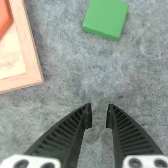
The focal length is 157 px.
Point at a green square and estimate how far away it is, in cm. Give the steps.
Position in the image: (106, 17)
Endpoints: (86, 10), (124, 22)
Size in pixels = sqrt((124 - 86)^2 + (22 - 10)^2) = 40 px
Actual size ≈ 3.5 cm
Depth = focal length * actual size / size in pixels = 157 * 3.5 / 40 = 13.7 cm
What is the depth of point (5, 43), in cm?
13.5
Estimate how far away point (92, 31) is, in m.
0.147
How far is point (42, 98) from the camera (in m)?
0.139
